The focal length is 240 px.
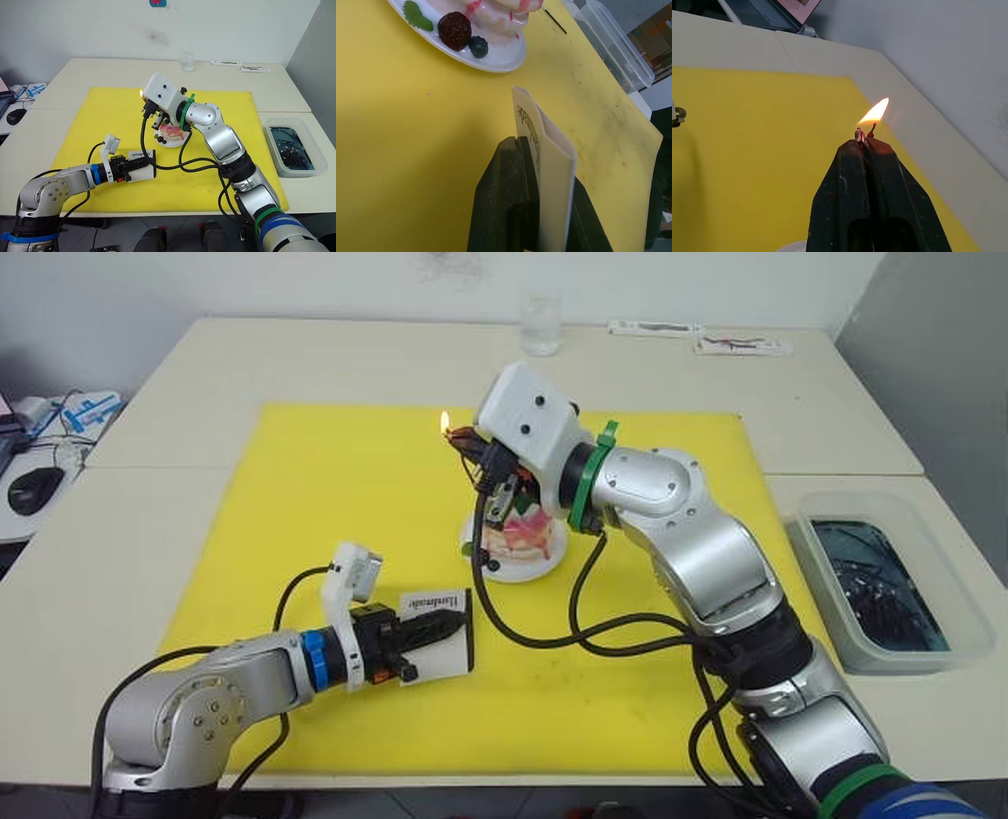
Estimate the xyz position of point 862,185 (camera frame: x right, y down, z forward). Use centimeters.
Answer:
(0.6, 1.7, 6.6)

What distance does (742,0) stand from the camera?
0.95 m

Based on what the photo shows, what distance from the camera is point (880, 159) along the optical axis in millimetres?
76

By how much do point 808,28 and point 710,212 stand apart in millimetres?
940

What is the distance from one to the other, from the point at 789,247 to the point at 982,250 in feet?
0.98

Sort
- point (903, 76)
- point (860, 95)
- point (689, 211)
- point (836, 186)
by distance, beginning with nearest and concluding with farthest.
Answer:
1. point (836, 186)
2. point (689, 211)
3. point (860, 95)
4. point (903, 76)

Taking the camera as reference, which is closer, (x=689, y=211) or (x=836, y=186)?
(x=836, y=186)

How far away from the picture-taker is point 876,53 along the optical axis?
0.78 meters

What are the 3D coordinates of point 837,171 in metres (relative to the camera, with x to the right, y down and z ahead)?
(-0.001, 0.014, 0.072)

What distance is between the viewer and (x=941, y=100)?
0.65 metres

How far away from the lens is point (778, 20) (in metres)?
0.96

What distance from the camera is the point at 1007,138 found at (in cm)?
52.5

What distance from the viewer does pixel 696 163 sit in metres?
0.23

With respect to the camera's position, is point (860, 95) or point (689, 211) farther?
point (860, 95)

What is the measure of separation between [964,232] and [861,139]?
1.068 ft

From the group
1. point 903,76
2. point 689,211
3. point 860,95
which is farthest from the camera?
point 903,76

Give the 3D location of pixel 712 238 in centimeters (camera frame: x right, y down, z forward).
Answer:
(-10.5, 9.2, 19.1)

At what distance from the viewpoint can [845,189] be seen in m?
0.06

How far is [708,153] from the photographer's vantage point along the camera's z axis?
0.804ft

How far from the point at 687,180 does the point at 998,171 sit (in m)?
0.61

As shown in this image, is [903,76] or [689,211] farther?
[903,76]

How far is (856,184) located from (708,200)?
0.20 metres

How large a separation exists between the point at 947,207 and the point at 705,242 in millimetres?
319
